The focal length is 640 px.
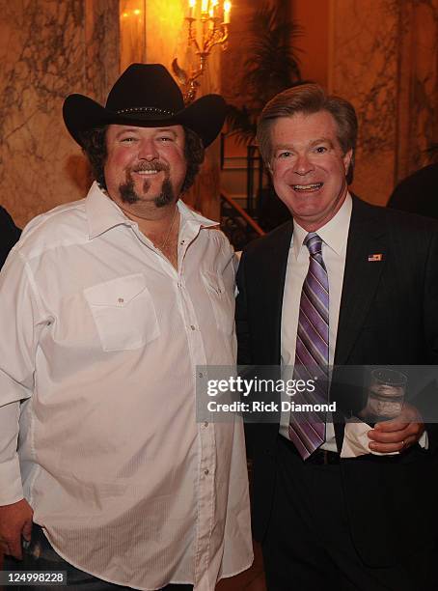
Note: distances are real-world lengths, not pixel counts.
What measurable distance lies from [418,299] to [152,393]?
915 mm

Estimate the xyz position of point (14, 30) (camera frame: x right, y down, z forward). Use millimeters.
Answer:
(-1250, -1622, 3898)

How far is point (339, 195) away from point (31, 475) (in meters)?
1.42

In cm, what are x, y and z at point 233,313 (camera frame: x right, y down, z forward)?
(6, 7, 237)

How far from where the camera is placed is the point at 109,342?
199 centimetres

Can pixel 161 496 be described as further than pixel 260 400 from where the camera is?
No

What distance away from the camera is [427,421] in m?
2.10

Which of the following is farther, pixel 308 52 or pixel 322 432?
pixel 308 52

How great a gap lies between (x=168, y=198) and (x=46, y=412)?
2.70 feet

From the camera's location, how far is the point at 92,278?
6.63ft

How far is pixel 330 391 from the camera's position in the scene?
214 cm

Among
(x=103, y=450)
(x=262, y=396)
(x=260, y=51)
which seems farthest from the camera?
(x=260, y=51)

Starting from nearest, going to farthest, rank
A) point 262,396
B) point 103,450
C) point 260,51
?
1. point 103,450
2. point 262,396
3. point 260,51

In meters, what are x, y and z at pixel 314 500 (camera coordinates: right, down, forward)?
(0.32, 0.70, 2.18)

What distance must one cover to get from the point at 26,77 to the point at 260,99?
5801 mm

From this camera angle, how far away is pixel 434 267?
2.08 metres

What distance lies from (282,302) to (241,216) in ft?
17.9

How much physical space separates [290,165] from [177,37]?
2918mm

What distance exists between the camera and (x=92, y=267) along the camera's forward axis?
2035mm

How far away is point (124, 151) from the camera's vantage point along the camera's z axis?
7.32ft

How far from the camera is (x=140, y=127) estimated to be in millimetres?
2232

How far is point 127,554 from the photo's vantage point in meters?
2.01

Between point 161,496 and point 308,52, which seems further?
point 308,52
